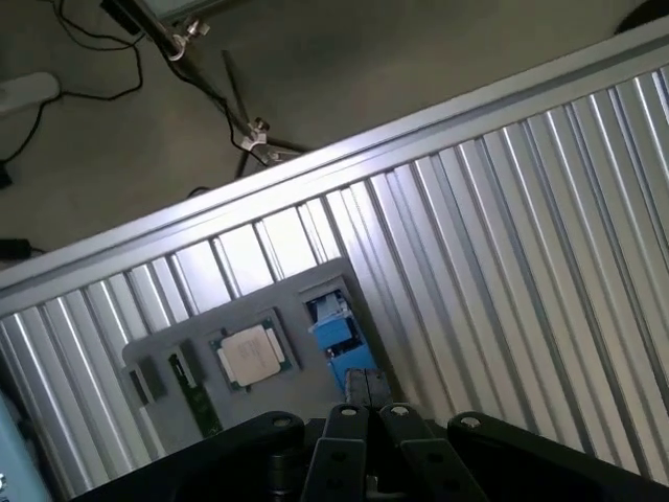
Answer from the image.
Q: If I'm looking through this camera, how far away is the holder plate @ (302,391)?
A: Looks like 13.7 inches.
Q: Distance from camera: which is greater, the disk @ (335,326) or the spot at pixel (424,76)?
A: My answer is the spot at pixel (424,76).
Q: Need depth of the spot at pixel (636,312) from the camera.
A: Maybe 13.9 inches.
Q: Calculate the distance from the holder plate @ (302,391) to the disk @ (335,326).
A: Just about 7.1 inches.
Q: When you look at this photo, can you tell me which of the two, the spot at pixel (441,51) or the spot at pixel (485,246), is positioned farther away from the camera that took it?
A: The spot at pixel (441,51) is more distant.
